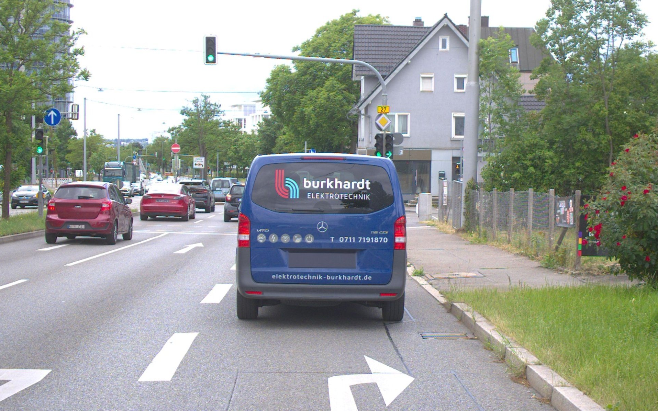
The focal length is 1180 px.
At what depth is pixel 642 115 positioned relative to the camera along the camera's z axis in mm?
31432

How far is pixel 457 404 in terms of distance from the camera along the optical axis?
8400 mm

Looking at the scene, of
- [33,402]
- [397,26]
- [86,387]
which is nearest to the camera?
[33,402]

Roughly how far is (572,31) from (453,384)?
23134 millimetres

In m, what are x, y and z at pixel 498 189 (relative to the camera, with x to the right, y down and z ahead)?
(4.64, -0.43, 32.30)

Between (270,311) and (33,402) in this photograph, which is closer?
(33,402)

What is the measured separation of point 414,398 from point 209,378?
5.67 feet

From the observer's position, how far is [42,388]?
28.8 feet

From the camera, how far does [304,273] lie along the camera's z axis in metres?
12.0

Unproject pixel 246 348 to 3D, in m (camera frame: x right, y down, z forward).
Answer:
(-0.78, 1.35, 11.15)

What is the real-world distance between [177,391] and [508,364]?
2972 millimetres

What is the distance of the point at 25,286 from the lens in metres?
16.7

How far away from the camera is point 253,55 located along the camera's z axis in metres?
39.2

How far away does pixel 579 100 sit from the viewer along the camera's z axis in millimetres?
32049

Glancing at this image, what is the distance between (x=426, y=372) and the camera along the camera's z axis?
9714 mm

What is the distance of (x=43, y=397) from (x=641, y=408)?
4.08m

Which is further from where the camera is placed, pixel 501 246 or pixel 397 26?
pixel 397 26

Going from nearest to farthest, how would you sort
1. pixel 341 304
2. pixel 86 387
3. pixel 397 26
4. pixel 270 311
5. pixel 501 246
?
pixel 86 387 → pixel 341 304 → pixel 270 311 → pixel 501 246 → pixel 397 26

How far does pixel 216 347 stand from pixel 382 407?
3249 mm

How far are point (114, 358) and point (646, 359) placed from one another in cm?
451

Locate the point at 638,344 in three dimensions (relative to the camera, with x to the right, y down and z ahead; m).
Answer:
(2.49, 1.11, 9.47)

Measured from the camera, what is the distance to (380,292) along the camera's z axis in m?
12.0
